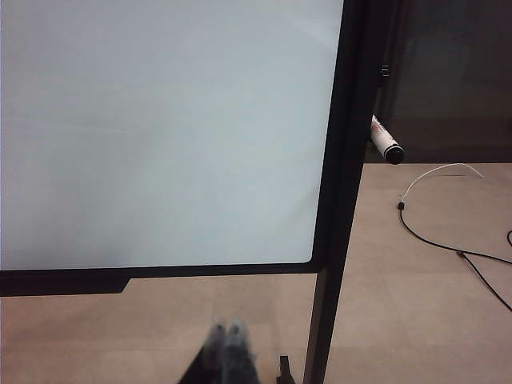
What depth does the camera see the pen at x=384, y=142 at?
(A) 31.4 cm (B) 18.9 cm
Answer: A
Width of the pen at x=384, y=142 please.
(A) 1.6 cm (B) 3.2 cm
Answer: A
